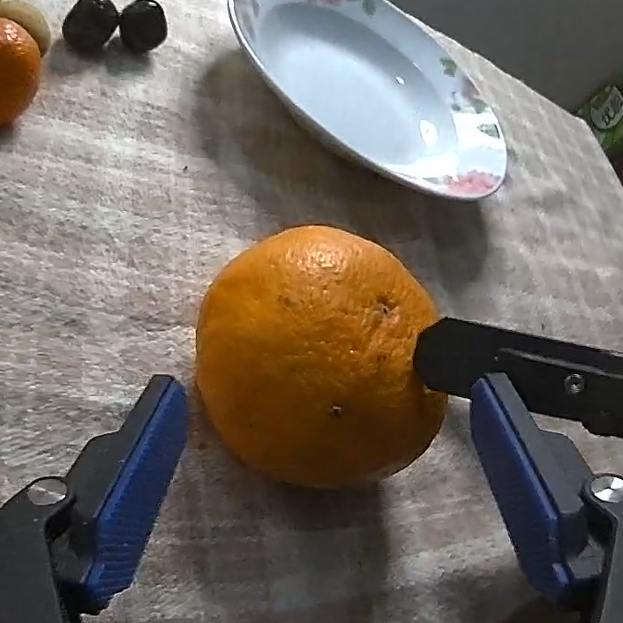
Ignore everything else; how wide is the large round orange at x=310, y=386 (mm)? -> Around 54 millimeters.
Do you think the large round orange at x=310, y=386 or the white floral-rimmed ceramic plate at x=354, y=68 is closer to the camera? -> The large round orange.
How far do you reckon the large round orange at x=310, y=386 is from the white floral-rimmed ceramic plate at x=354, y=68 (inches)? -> Around 9.5 inches.
